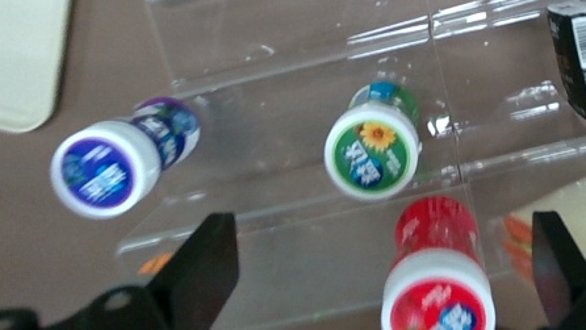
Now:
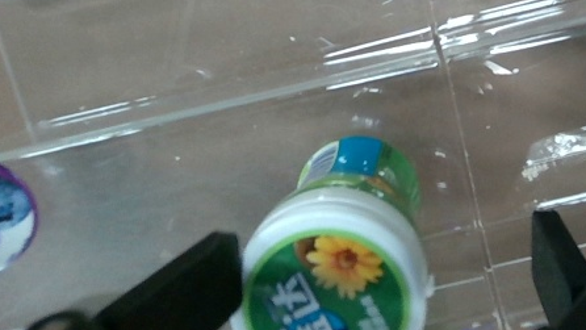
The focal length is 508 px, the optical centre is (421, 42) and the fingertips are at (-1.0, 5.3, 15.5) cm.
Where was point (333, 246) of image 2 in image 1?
[372, 126]
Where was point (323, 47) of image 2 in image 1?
[358, 30]
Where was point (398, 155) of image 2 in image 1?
[404, 91]
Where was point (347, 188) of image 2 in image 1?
[377, 102]
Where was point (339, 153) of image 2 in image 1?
[371, 89]
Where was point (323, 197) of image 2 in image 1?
[365, 106]
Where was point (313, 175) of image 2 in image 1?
[357, 102]
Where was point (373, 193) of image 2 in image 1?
[391, 105]
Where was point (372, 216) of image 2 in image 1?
[390, 114]
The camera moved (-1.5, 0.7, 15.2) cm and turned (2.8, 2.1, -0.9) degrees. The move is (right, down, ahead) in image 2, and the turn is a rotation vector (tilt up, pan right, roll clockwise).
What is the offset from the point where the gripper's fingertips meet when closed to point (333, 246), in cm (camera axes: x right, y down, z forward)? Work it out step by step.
In image 1: (372, 126)
Lens distortion: small
With the camera's turn undone = (372, 126) rotated by (-2.8, -2.1, 0.9) degrees = (351, 151)
Disparity in y = 151 - 246 = -95 px
Pixels from centre = 151 - 42 = 109 px
Depth = (focal length * move down - pixels from centre * move ahead) / disparity = (508 * 0.7 - 109 * 15.2) / (-95) = (355.6 - 1656.8) / (-95) = -1301.2 / (-95) = 13.7 cm
Right of the camera = (x - centre x) * depth / focal length = (333 - 421) * 13.7 / 508 = -2.4 cm
Down from the camera = (y - centre y) * depth / focal length = (246 - 42) * 13.7 / 508 = 5.5 cm
From the fingertips = (right, down, depth) - fingertips = (-2.4, 5.5, 13.7) - (-1.0, 5.3, 15.5) = (-1.4, 0.2, -1.8) cm
Would the fingertips close on that exact spot? yes
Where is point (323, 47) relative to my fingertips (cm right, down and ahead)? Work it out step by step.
In image 1: (358, 30)
Lens distortion: small
With the camera's turn undone = (358, 30) rotated by (-2.8, -2.1, 0.9) degrees = (339, 54)
Disparity in x = 339 - 323 = 16 px
Pixels from centre = 339 - 421 = -82 px
Depth = (focal length * move right - pixels from centre * move ahead) / disparity = (508 * (-1.5) - (-82) * 15.2) / 16 = (-762 - (-1246.4)) / 16 = 484.4 / 16 = 30.3 cm
Right of the camera = (x - centre x) * depth / focal length = (323 - 421) * 30.3 / 508 = -5.8 cm
Down from the camera = (y - centre y) * depth / focal length = (47 - 42) * 30.3 / 508 = 0.3 cm
From the fingertips = (right, down, depth) - fingertips = (-5.8, 0.3, 30.3) - (-1.0, 5.3, 15.5) = (-4.8, -5.0, 14.8) cm
Would the fingertips close on that exact spot? no
